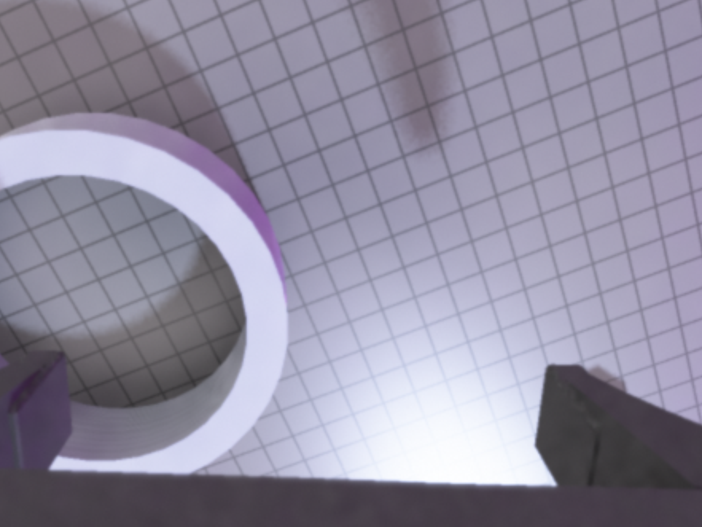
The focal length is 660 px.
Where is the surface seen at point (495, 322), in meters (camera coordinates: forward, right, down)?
(0.192, 0.041, 0.017)

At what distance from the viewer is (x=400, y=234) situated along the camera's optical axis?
0.179 m

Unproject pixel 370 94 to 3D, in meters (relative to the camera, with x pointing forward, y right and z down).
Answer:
(0.165, 0.005, -0.042)

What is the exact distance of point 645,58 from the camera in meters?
0.170

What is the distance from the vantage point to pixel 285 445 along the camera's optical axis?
20.0 centimetres

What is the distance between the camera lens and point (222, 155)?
0.165 m

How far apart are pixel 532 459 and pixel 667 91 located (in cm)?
11.3

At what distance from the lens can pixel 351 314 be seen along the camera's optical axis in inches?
7.33

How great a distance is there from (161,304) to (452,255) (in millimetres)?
81

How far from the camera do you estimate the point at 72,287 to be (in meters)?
0.173

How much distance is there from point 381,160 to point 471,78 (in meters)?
0.029

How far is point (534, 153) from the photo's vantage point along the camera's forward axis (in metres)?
0.175

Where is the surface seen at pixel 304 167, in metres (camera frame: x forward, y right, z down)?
(0.169, -0.012, -0.025)

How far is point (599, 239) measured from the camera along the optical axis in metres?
0.187

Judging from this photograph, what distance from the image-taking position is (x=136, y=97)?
158 mm
